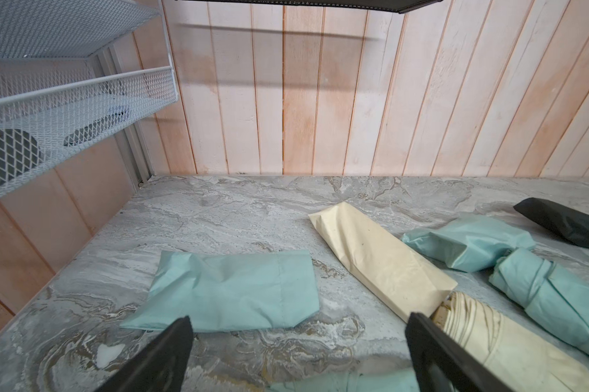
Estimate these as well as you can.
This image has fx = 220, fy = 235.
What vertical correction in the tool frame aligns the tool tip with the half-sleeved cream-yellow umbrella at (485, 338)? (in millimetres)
77 mm down.
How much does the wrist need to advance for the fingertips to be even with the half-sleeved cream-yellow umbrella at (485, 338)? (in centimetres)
4.3 cm.
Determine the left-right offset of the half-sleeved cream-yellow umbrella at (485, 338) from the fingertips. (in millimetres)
141 mm to the right.
